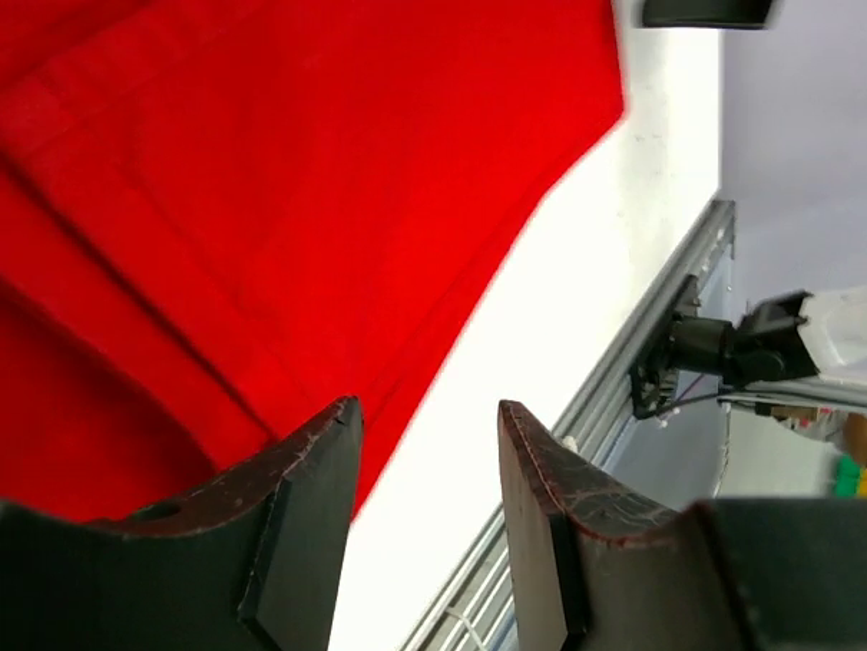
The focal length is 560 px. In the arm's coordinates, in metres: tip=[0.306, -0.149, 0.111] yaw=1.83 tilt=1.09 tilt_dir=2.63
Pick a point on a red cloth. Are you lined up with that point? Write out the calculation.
Red cloth: pixel (287, 217)
Going straight down, the gripper lands at: (245, 369)
Offset right in the image ≈ 0.020 m
Offset up in the image ≈ 0.053 m
Image right, in the arm's axes = (cos(yaw), sin(yaw)) = (cos(1.83), sin(1.83)) = (-0.256, 0.967)
Image up, in the arm's axes = (-sin(yaw), cos(yaw)) = (-0.967, -0.256)
Move = offset right × image right + offset up × image up = 0.020 × (-0.256, 0.967) + 0.053 × (-0.967, -0.256) = (-0.056, 0.006) m
Target = tip + move = (0.306, -0.149) + (-0.056, 0.006) = (0.250, -0.143) m
Length of the move = √((-0.056)² + 0.006²) = 0.056 m
Lined up (within 0.02 m)? 0.056 ≥ 0.02, so no
